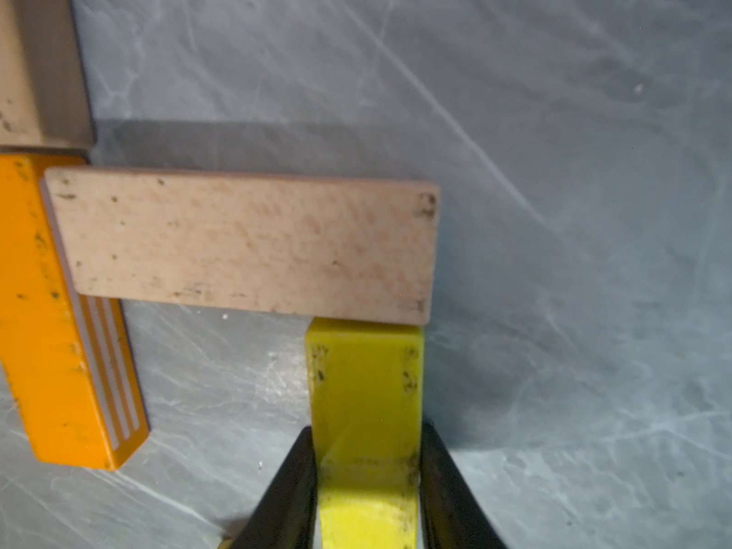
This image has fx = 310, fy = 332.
the pale wood bar at pixel [247, 242] z distance from camera (inches) = 3
estimated 3D distance, the spot at pixel [58, 116] to the orange block at pixel [34, 309] (inches) = 2
depth to the spot at pixel [532, 260] (inches) = 3
